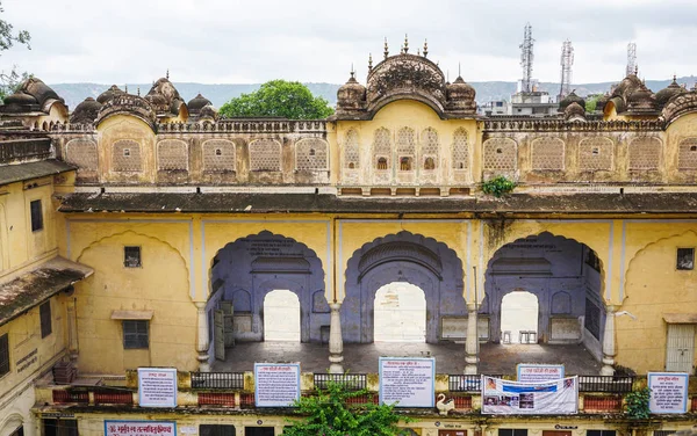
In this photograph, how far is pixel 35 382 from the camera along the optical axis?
598 inches

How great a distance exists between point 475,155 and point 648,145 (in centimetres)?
426

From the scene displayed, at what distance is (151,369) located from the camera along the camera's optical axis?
14820 mm

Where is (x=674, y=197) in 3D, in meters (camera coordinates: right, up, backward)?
(7.88, 0.49, -15.86)

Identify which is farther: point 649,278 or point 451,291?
point 451,291

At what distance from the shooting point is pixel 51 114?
66.8 feet

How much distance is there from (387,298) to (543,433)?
15.5 metres

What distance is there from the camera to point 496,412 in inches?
582

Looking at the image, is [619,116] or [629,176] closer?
[629,176]

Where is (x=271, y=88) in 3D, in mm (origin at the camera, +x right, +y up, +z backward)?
(-5740, 9624, -48719)

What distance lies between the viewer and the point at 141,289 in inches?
658

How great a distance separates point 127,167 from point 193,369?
5.43 metres

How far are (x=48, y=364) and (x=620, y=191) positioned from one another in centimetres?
1462

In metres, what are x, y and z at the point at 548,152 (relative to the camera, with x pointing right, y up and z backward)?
(4.95, 1.62, -16.19)

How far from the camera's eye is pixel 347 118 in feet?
51.7

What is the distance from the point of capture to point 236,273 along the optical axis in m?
19.4

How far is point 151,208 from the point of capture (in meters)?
15.8

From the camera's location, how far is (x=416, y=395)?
14859 mm

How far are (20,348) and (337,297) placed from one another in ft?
23.8

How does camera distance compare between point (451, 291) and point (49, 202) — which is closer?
point (49, 202)

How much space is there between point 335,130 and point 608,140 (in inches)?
264
